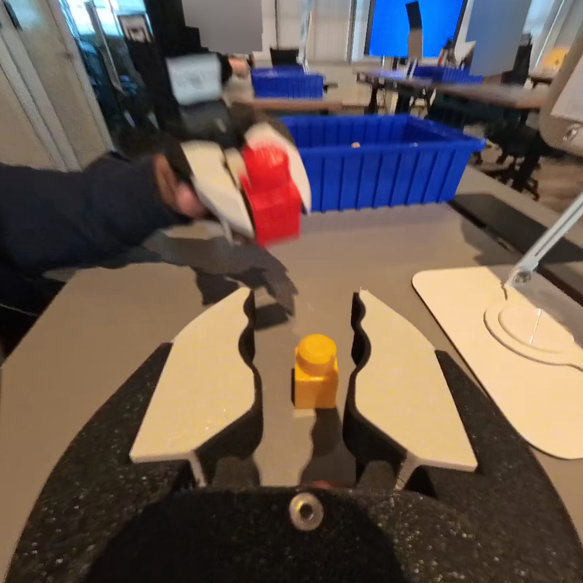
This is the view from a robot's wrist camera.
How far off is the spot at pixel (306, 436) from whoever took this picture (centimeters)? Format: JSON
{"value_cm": 20.2}
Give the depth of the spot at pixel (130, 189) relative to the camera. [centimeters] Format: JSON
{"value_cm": 32.9}
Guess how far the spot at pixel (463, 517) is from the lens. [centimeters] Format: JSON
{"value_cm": 4.6}
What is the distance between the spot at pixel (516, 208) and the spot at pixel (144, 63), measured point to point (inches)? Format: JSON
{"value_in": 96.6}
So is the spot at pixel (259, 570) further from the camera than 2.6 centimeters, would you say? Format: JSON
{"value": true}
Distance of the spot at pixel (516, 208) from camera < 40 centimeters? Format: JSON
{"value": false}
